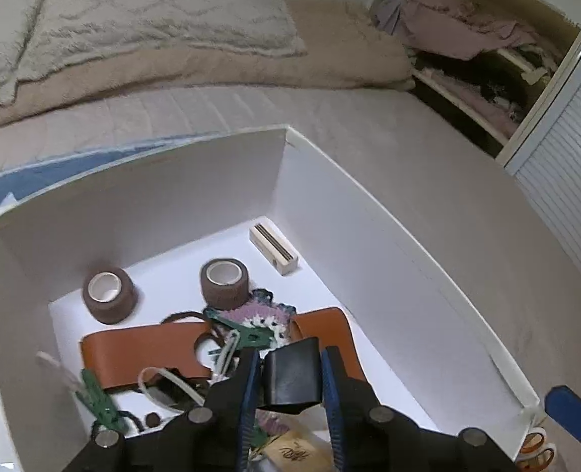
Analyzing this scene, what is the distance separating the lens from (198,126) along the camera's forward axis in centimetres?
49.0

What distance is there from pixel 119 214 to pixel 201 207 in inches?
3.13

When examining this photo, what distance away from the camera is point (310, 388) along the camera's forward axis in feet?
0.332

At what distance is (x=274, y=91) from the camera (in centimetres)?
67.0

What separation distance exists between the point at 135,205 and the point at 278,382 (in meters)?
0.189

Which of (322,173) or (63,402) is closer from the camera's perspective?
(63,402)

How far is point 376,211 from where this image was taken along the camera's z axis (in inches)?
8.88

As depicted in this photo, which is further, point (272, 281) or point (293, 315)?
point (272, 281)

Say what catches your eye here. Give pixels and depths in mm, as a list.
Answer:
- tan leather strap [140,351]: 200 mm
- small black pouch [292,377]: 104 mm
- white box [397,246]: 218 mm

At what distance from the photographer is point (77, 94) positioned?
0.456 m

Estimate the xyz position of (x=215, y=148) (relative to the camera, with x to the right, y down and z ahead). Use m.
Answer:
(-0.061, -0.072, 0.242)

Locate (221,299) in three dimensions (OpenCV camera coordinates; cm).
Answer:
(-5.7, 5.1, 24.6)

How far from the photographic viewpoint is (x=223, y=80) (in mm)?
624

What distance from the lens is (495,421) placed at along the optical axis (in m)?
0.163

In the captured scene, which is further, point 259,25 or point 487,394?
point 259,25

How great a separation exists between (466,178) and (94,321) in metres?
0.792

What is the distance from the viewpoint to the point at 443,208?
535 millimetres

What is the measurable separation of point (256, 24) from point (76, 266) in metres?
0.691
